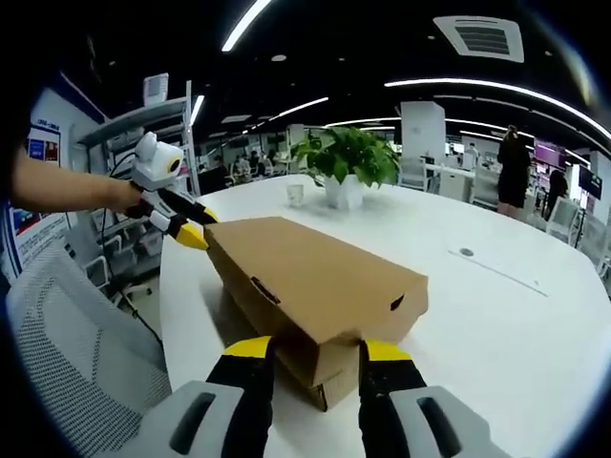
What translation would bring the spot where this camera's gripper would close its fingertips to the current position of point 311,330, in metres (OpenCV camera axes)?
(-0.013, -0.013, -0.033)

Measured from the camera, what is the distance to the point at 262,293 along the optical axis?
0.12m

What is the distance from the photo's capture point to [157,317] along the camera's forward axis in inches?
47.99

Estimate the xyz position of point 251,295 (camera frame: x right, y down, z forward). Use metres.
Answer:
(-0.046, 0.036, 0.138)

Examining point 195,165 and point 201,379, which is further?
point 195,165

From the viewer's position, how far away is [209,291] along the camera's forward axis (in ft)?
1.10

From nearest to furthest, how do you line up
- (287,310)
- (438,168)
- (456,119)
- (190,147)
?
(287,310) → (190,147) → (438,168) → (456,119)

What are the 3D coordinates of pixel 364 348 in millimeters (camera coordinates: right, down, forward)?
(26, 54, 94)

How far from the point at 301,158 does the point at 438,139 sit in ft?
17.33

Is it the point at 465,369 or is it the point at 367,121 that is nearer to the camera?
the point at 465,369

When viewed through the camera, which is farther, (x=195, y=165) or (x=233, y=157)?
(x=233, y=157)

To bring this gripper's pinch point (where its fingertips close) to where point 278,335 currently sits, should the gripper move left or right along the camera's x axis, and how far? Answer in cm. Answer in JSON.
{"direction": "left", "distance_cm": 3.4}

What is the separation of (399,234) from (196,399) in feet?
1.75

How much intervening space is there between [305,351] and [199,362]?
202 mm

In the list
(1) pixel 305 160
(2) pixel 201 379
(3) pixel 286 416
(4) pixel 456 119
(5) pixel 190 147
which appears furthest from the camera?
(4) pixel 456 119

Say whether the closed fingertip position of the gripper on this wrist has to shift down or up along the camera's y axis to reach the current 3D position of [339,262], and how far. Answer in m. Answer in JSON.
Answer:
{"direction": "up", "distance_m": 0.042}

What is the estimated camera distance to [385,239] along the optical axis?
479 mm

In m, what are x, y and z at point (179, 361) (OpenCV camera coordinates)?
(-0.182, 0.156, 0.194)

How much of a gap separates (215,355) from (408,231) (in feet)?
1.73

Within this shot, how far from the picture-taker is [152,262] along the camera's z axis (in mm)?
1732

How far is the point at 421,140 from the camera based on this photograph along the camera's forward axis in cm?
427.7

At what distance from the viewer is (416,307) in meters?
0.15

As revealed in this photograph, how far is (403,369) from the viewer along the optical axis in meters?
0.07

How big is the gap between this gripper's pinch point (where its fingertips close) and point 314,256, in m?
0.06

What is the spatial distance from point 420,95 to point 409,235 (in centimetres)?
554.4

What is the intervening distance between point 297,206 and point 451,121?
6.65 m

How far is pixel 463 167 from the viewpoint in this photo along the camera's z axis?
150.13 inches
